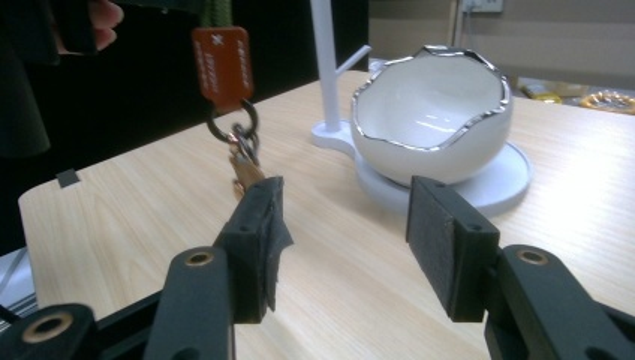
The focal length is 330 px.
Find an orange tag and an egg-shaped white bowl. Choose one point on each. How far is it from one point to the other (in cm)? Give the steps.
Orange tag: pixel (220, 42), depth ≈ 14.5 cm
Egg-shaped white bowl: pixel (430, 123), depth ≈ 32.4 cm
Gap in the image plane ≈ 15.7 cm
Depth gap = 32.4 - 14.5 = 17.9 cm
Straight-line distance = √(gap in the image plane² + depth gap²) = √(15.7² + 17.9²) = 23.8 cm
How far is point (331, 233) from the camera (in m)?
0.277
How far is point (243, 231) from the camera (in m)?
0.071
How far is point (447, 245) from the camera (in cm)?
7.8
